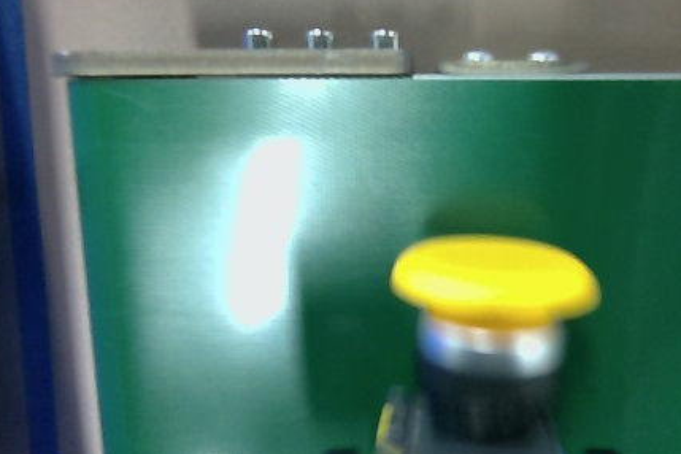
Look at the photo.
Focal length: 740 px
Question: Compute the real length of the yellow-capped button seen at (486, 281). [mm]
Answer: Roughly 48 millimetres.

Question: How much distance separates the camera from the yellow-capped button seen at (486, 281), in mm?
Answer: Depth: 156 millimetres.

